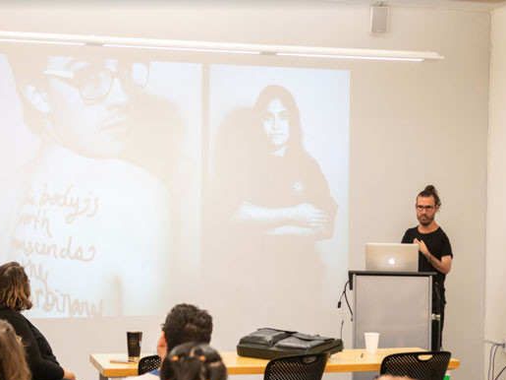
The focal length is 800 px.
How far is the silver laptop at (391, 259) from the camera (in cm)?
578.5
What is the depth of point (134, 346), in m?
4.635
